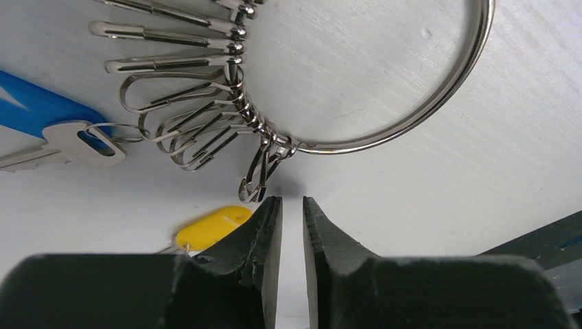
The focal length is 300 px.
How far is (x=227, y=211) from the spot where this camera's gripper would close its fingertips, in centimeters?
3.7

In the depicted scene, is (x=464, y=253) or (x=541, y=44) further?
(x=464, y=253)

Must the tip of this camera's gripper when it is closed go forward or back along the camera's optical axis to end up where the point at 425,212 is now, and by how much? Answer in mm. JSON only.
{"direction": "forward", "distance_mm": 40}

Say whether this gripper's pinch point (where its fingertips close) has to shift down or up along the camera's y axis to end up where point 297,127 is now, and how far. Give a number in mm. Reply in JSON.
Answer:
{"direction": "up", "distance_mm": 35}

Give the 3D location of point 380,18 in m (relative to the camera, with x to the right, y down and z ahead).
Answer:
(0.026, -0.046, 0.091)

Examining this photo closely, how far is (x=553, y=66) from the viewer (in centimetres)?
11.2

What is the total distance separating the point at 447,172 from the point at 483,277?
13.9 centimetres

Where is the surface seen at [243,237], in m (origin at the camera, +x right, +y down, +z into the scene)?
(-0.016, 0.022, 0.091)

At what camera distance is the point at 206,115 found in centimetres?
11.0

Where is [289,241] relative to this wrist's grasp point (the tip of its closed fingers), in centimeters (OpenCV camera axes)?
(-0.2, 3.2, 5.1)

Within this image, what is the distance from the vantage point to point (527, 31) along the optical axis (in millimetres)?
100

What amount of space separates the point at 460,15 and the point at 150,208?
15.7cm

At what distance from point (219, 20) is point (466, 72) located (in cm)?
8.7

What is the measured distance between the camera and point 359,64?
10.3cm

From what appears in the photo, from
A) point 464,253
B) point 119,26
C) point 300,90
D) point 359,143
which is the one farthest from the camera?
point 464,253

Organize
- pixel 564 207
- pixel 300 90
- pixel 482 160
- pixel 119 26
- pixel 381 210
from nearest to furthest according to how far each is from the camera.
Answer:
pixel 119 26 < pixel 300 90 < pixel 482 160 < pixel 381 210 < pixel 564 207

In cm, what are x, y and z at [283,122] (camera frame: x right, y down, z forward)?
(-0.5, -1.8, 11.9)

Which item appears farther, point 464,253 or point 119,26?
point 464,253

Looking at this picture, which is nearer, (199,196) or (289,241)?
(199,196)

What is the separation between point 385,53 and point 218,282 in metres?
0.090

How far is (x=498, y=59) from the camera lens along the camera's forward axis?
4.21 inches

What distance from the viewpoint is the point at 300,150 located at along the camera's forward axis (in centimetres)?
12.9

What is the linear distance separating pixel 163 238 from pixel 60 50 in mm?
120

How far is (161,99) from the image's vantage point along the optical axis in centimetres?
10.3

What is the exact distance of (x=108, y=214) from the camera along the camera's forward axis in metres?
0.155

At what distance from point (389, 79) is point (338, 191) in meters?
0.070

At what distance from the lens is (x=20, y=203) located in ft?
0.460
